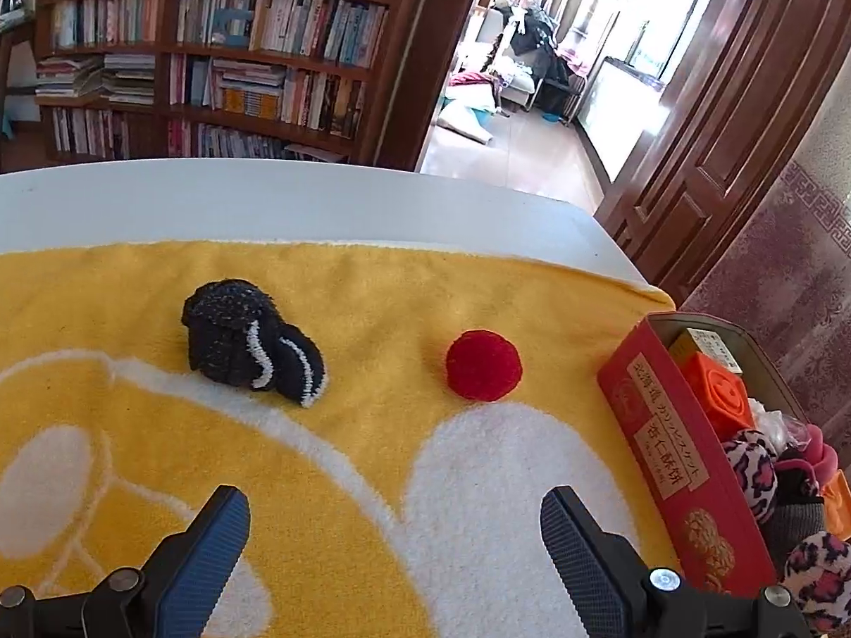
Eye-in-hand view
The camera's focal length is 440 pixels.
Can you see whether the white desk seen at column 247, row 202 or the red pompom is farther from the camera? the white desk
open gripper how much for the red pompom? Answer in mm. 43 mm
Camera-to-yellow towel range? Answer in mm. 196 mm
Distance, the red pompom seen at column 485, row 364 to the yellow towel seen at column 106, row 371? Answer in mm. 205 mm
